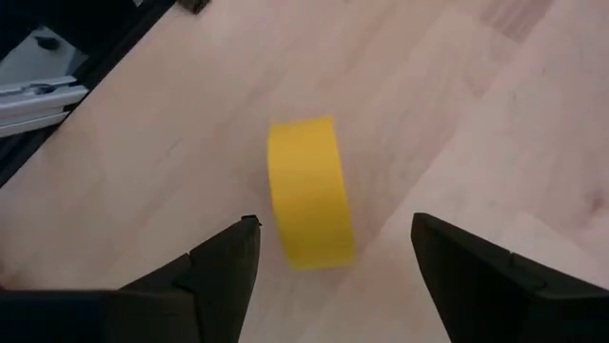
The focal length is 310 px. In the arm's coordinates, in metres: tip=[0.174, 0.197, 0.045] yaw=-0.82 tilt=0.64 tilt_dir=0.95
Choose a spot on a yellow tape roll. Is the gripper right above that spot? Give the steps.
Yellow tape roll: pixel (309, 191)
Going straight down, the gripper lands at: (335, 225)
Gap right in the image ≈ -0.007 m
Gap up in the image ≈ 0.010 m
Image right, in the arm's axes = (cos(yaw), sin(yaw)) = (cos(-0.82), sin(-0.82)) = (0.682, -0.731)
Image up, in the arm's axes = (-sin(yaw), cos(yaw)) = (0.731, 0.682)
Move = gap right × image right + gap up × image up = -0.007 × (0.682, -0.731) + 0.010 × (0.731, 0.682) = (0.003, 0.012) m
Goal = tip + move = (0.174, 0.197) + (0.003, 0.012) = (0.177, 0.209) m
Length of the move = √(0.003² + 0.012²) = 0.012 m
Lined up (within 0.02 m)? 0.012 < 0.02, so yes
